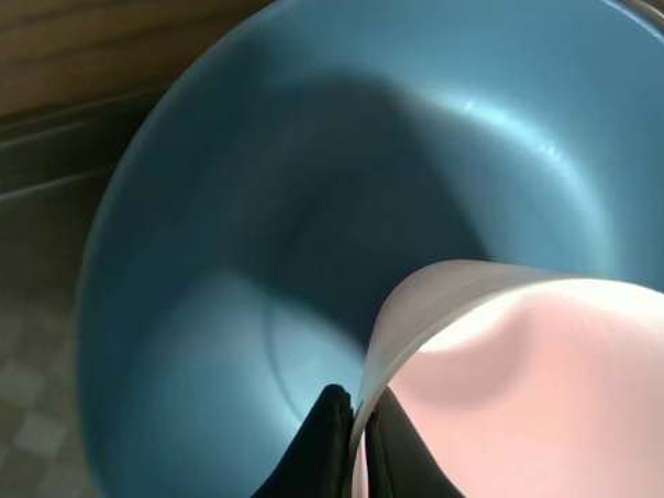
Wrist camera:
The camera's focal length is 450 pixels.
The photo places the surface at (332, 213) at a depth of 149 mm.
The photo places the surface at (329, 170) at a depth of 147 mm.
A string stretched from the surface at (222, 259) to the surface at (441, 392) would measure 80 mm.
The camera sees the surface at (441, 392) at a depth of 142 mm.
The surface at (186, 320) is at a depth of 125 mm.
